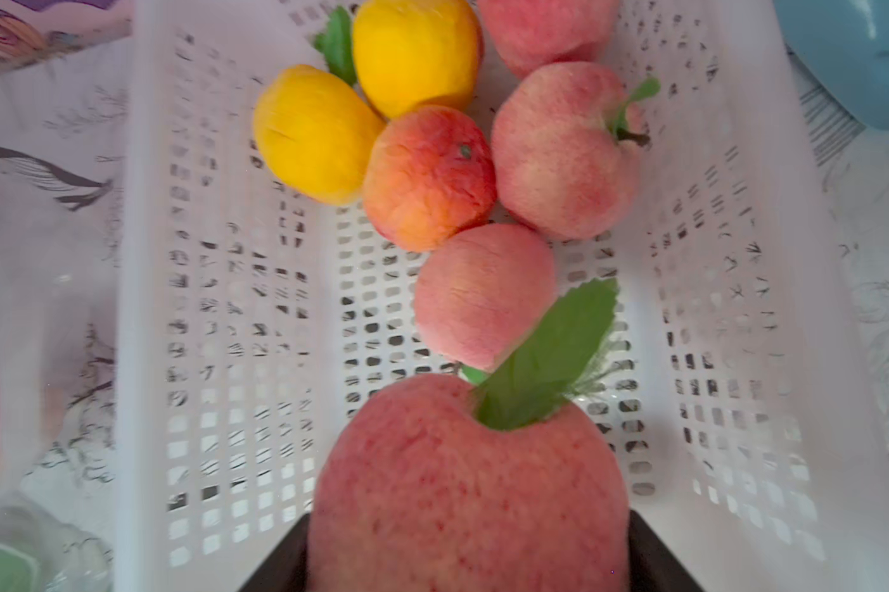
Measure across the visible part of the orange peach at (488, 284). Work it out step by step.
True size ≈ 6.8 cm
Edge pixels: (433, 350), (532, 232)
Size in pixels = √((532 - 433)² + (350 - 232)²) = 154 px
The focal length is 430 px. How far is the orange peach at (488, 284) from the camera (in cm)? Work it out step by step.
Depth = focal length × true size / size in pixels = 430 × 6.8 / 154 = 19.0 cm
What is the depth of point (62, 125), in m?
0.39
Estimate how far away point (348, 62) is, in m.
0.24
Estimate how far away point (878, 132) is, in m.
0.21
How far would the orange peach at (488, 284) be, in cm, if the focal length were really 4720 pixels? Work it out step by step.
Depth = focal length × true size / size in pixels = 4720 × 6.8 / 154 = 208.4 cm
